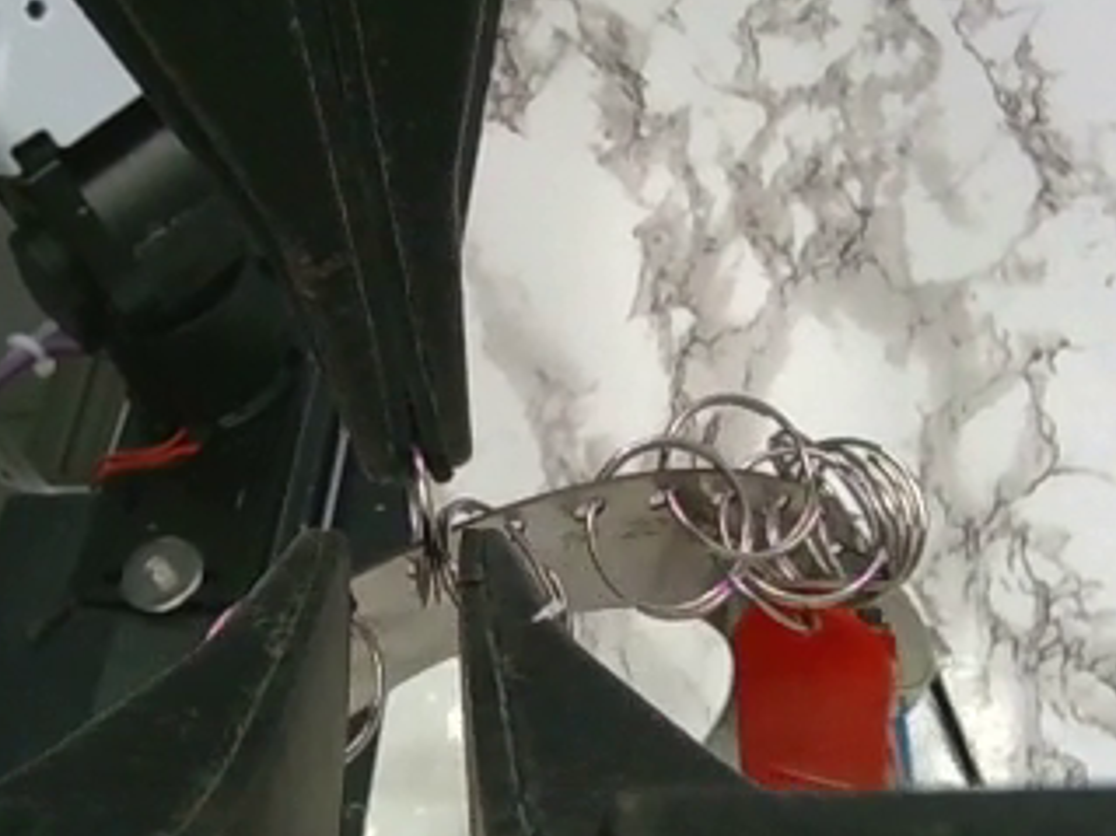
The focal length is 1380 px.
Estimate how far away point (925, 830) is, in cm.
3.4
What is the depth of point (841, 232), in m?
0.519
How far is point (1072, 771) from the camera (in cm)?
37.8
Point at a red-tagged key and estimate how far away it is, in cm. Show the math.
Location: (816, 687)
Edges: (736, 699), (893, 699)
Apparent size = 893 − 736 = 157 px
Physical size ≈ 2.2 cm
Distance from the camera = focal length × physical size / apparent size = 1380 × 2.2 / 157 = 19.3 cm
